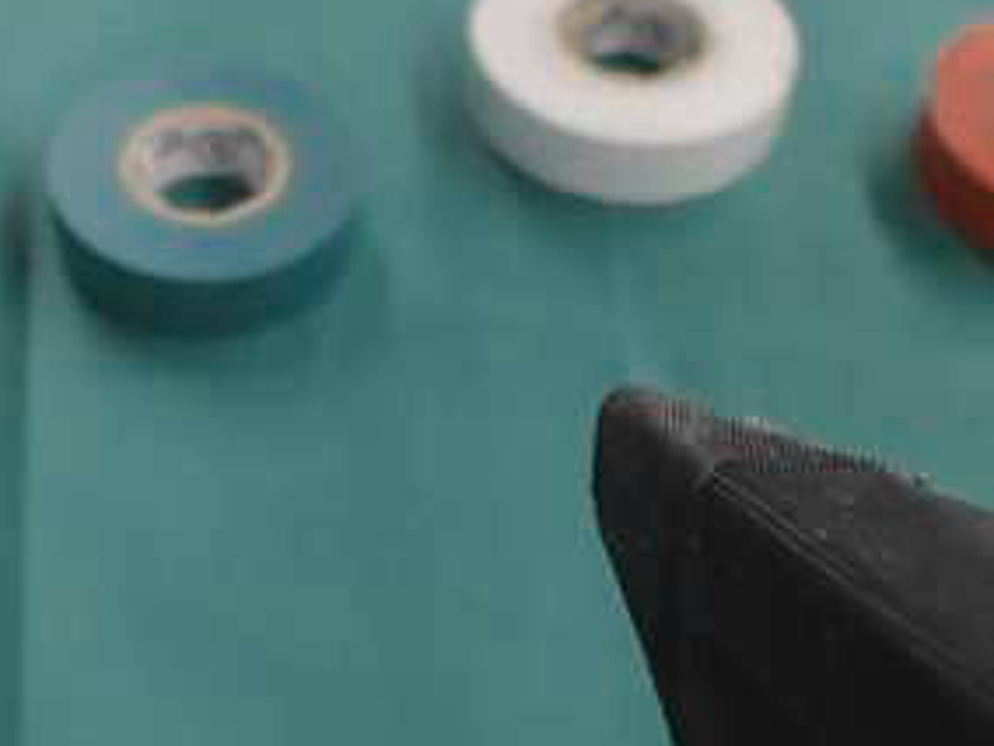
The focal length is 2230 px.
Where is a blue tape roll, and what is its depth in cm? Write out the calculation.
Position in the image: (197, 187)
Edges: (50, 201), (355, 201)
Size in the image = 355 - 50 = 305 px
Physical size ~ 6.7 cm
Depth = focal length * physical size / size in the image = 2230 * 6.7 / 305 = 49.0 cm
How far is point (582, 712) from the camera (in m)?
0.42
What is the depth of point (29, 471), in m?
0.46
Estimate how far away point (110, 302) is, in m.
0.49
